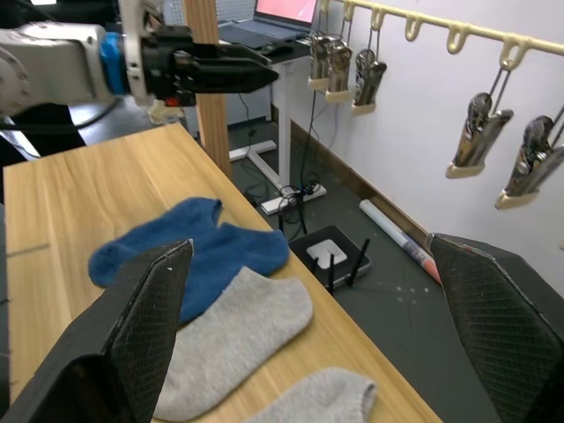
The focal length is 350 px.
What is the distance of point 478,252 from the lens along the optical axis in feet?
0.27

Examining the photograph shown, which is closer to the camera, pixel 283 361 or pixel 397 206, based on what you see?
pixel 283 361

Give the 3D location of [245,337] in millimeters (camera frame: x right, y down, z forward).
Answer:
(-35, 121, 326)

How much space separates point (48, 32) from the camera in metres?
0.27

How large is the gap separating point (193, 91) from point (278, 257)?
0.649 ft

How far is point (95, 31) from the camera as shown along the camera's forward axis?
0.27 m

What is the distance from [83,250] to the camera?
414 millimetres

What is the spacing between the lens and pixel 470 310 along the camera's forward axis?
83 millimetres

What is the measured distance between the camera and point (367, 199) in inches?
57.79

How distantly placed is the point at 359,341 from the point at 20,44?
372 mm

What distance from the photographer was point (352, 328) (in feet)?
1.08

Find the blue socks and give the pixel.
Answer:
(213,251)

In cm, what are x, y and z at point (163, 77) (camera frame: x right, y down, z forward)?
(-10.0, -11.3, 28.5)

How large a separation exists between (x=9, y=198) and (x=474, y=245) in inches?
23.67

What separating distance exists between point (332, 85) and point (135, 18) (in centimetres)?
21.4

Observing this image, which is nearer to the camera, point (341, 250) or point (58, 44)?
point (58, 44)

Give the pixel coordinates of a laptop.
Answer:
[286,10]

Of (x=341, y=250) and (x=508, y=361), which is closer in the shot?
(x=508, y=361)

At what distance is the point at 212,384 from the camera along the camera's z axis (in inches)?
11.77
